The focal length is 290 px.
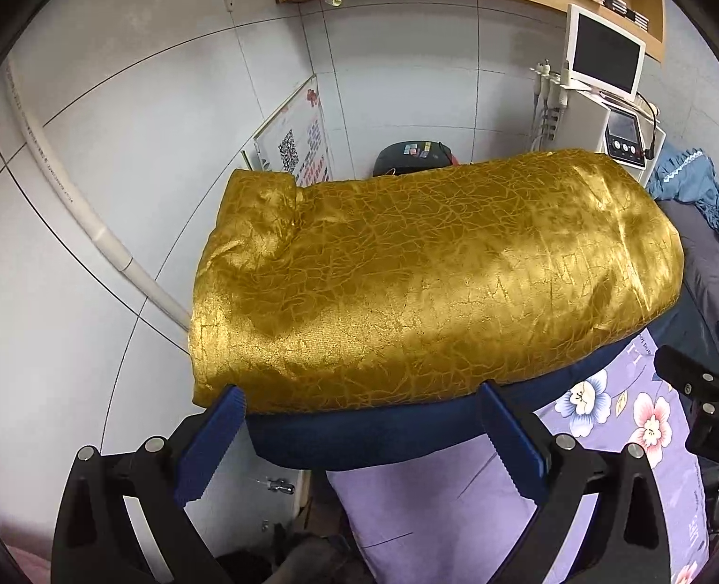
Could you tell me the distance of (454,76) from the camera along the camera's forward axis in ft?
3.051

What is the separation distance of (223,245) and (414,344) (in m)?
0.157

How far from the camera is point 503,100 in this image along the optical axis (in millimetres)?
962

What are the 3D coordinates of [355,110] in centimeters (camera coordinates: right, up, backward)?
(-2.1, 84.1, -114.9)

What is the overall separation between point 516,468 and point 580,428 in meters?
0.469

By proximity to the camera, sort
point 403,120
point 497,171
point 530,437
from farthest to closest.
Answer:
point 403,120
point 497,171
point 530,437

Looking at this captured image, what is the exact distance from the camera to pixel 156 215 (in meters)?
0.373

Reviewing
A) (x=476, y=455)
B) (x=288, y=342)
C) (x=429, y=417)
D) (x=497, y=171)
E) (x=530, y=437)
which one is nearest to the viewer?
(x=530, y=437)

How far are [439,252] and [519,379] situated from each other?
0.380 feet

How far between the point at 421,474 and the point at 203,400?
0.337 metres

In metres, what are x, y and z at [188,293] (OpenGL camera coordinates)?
(-0.313, 0.000, -0.462)

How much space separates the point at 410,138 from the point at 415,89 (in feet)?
0.849

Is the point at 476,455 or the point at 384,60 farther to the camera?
the point at 384,60

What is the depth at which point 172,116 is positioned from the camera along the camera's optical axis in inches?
14.32

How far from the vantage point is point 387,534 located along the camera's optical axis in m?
0.314

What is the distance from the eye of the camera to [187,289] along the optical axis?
1.503 ft

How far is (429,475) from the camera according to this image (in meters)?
0.360

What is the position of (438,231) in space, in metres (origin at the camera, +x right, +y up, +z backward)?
(0.060, 0.046, -0.211)

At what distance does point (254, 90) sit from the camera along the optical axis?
60.2cm

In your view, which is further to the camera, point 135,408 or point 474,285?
point 135,408

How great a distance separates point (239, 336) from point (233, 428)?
83 millimetres

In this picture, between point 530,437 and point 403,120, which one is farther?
point 403,120

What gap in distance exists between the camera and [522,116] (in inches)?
39.34
